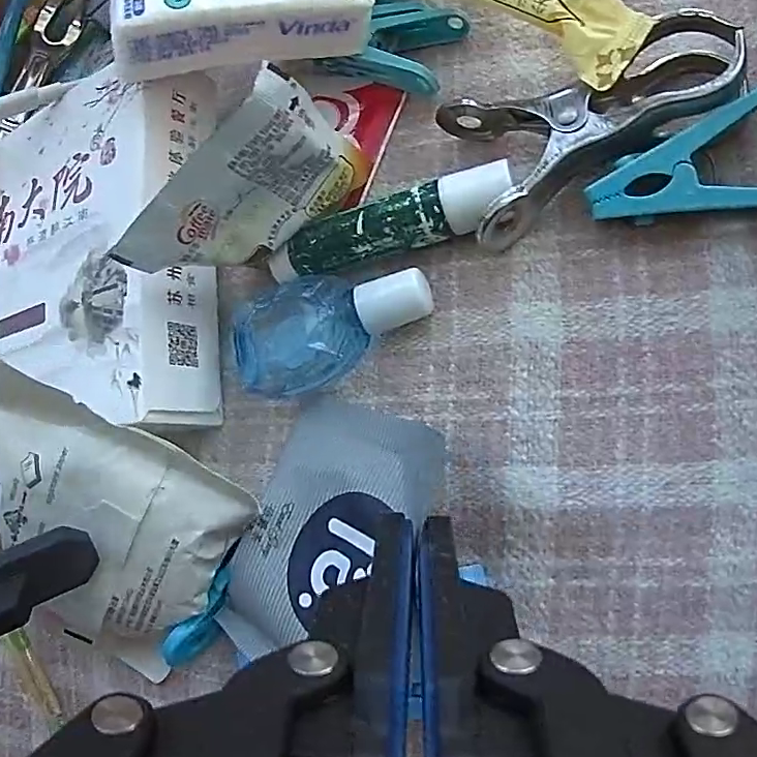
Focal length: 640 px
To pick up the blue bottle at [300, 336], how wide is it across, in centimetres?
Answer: 2.6 cm
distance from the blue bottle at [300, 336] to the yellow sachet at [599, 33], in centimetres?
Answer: 10.7 cm
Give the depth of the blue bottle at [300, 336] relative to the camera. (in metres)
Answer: 0.160 m
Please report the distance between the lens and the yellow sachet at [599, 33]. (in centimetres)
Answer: 13.4 cm
